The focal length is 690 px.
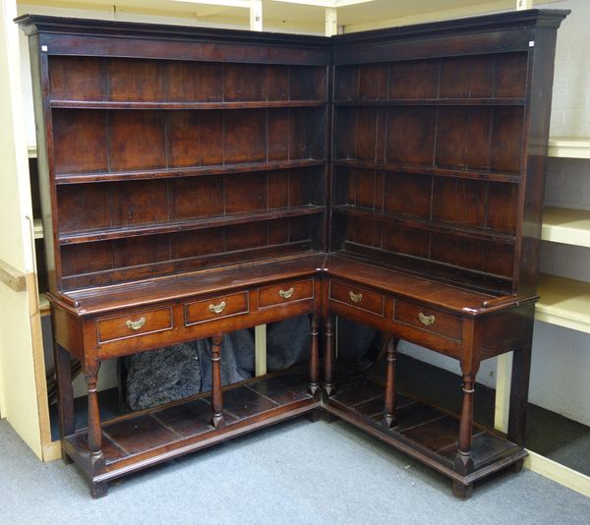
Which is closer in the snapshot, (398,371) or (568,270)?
(568,270)

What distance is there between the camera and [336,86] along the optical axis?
344 cm

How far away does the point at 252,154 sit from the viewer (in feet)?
11.0

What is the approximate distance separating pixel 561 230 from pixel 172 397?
2031 mm

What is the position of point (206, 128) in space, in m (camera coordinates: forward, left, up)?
(3.18, 0.41, 0.62)

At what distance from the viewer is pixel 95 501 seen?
273 cm

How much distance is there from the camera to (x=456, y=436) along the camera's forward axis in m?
3.00

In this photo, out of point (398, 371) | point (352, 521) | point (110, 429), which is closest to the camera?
point (352, 521)

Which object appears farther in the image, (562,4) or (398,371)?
(398,371)

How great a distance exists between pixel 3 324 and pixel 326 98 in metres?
1.90

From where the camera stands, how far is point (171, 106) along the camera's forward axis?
2916mm

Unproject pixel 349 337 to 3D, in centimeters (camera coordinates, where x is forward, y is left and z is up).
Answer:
(401, -32, -44)

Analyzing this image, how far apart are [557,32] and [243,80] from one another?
138 cm

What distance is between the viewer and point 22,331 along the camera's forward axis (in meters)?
3.00

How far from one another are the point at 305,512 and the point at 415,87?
188cm

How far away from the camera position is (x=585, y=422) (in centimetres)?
331

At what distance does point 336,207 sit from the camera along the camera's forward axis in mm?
3533

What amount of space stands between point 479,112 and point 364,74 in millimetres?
693

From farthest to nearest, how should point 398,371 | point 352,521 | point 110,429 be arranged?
point 398,371
point 110,429
point 352,521

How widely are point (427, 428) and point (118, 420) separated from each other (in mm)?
1392

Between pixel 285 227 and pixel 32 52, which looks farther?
pixel 285 227

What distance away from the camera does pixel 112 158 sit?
2.96 metres

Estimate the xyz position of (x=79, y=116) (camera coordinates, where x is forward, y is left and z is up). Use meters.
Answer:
(2.86, 0.90, 0.61)
